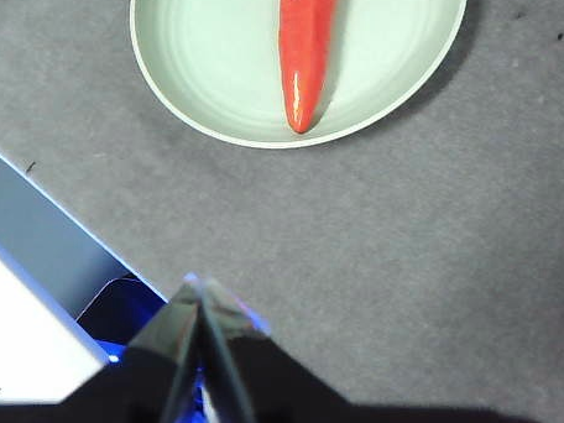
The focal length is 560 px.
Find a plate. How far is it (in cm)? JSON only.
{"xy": [205, 30], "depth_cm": 37.0}
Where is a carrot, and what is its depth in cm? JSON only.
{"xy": [308, 4], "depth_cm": 31.9}
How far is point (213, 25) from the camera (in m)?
0.369
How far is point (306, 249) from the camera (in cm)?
31.9
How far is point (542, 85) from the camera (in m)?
0.306
